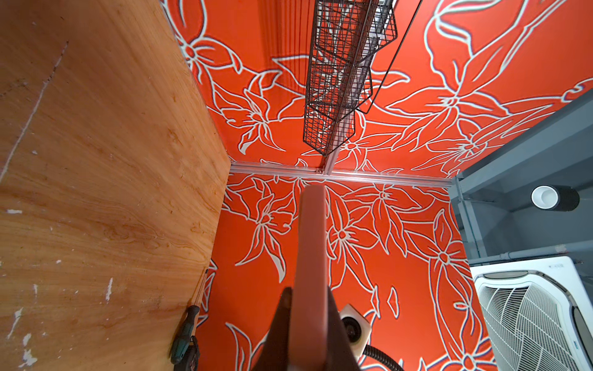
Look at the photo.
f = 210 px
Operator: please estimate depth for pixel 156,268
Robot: 0.392 m.
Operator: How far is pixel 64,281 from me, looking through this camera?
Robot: 0.233 m.
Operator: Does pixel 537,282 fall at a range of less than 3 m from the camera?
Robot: Yep.
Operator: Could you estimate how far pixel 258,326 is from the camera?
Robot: 0.666 m.
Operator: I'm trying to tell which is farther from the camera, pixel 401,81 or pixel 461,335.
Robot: Pixel 461,335.
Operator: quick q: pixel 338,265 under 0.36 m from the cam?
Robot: Nope.
